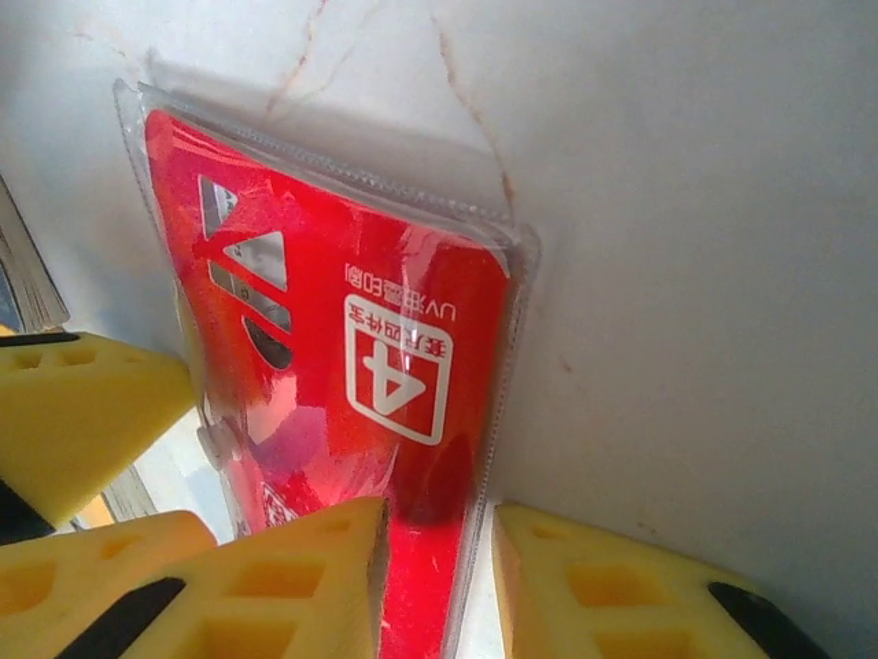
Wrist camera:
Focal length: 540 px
Q: Operator check: the red packet at pixel [354, 308] left or right of TCP?
A: Left
Q: Let me know the depth of the red packet at pixel [354, 308]. No need to be exact.
A: About 8 cm
Q: wrist cam says up or down from the gripper axis for the red packet at pixel [354, 308]?
A: Up
